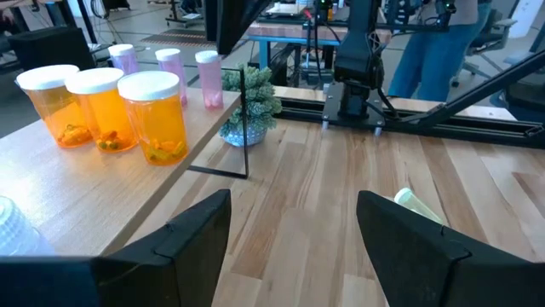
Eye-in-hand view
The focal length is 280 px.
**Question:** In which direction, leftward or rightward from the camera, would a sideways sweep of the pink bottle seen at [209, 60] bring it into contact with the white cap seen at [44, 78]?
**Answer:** Leftward

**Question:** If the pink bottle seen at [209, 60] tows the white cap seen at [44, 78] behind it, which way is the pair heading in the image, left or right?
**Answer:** Right

